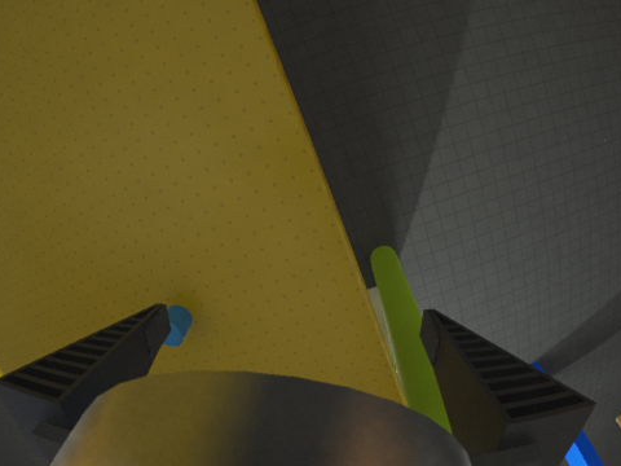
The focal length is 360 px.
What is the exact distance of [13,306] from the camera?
321 millimetres

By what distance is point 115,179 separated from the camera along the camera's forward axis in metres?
0.263

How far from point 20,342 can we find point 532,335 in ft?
5.429

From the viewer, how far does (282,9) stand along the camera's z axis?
93.8 cm

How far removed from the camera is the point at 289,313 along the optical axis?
0.297 meters

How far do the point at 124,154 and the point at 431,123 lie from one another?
977mm

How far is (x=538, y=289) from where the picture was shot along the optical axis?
3.985 feet

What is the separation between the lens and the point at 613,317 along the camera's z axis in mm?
1254

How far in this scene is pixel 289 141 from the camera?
0.814ft

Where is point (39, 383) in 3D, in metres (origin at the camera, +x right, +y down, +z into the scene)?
(-0.070, 0.038, 0.068)

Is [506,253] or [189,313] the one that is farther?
[506,253]

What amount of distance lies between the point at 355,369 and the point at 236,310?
0.122 m

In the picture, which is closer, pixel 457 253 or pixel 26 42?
pixel 26 42

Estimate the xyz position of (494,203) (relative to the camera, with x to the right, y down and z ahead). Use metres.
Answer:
(0.626, -0.099, 1.110)

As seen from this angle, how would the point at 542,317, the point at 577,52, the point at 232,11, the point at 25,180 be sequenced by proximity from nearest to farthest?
the point at 232,11, the point at 25,180, the point at 577,52, the point at 542,317

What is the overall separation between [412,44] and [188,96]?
3.088ft

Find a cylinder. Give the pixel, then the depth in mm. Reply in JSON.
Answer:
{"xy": [177, 325], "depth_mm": 277}

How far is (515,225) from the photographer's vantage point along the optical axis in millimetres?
1132
